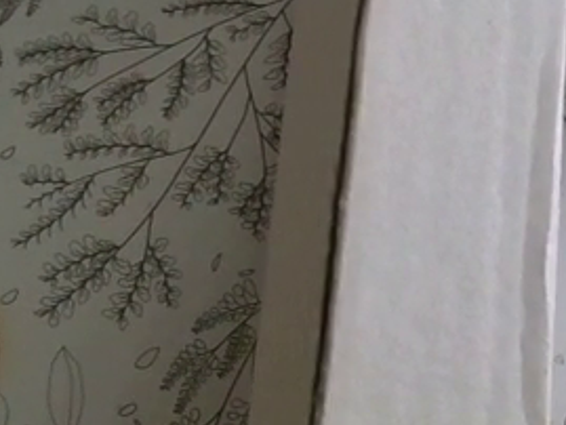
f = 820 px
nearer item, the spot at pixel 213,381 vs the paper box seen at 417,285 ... paper box seen at 417,285
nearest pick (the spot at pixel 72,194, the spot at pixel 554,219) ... spot at pixel 554,219
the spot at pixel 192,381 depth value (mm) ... 202
